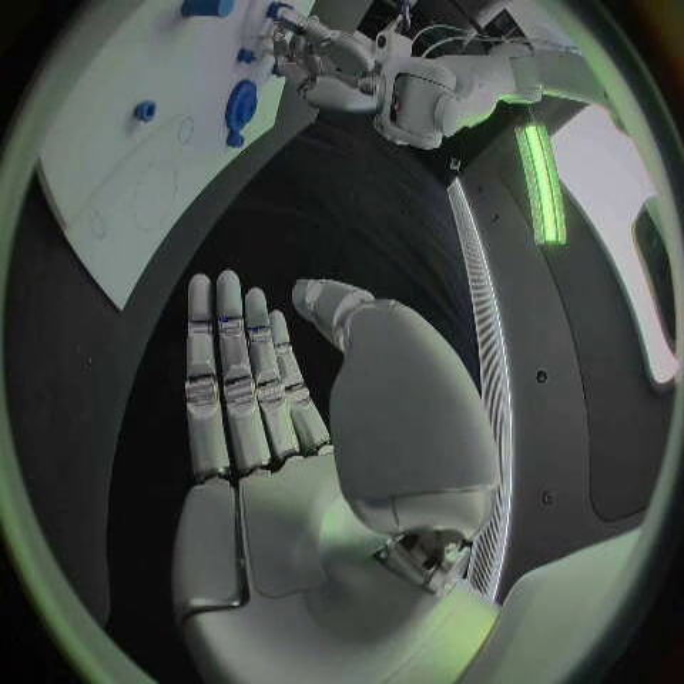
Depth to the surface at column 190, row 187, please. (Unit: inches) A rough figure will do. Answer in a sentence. In camera coordinates, the surface at column 190, row 187 has a depth of 7 inches.
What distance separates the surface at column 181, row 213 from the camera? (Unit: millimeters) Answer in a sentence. The camera is separated from the surface at column 181, row 213 by 176 millimeters.
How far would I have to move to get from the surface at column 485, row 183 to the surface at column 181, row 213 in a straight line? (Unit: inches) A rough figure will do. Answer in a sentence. The surface at column 485, row 183 and the surface at column 181, row 213 sit about 116 inches from each other.
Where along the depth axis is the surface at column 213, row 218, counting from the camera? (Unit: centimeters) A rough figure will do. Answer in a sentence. Seen from the camera, the surface at column 213, row 218 lies at a depth of 28 centimeters.
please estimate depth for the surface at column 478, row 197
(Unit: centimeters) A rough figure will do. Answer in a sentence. The surface at column 478, row 197 is at a depth of 178 centimeters.
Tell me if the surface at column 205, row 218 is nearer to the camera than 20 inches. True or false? True.
